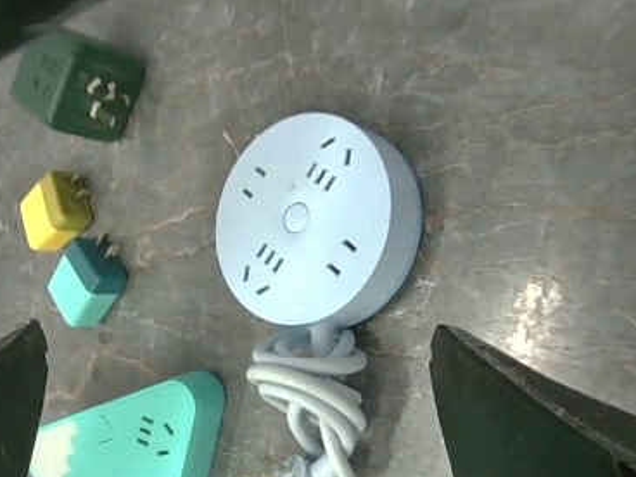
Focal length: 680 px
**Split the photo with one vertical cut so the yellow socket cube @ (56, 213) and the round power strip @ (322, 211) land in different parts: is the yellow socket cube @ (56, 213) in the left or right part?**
left

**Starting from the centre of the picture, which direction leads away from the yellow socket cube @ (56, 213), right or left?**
right

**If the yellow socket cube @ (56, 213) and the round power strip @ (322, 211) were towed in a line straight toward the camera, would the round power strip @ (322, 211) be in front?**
yes

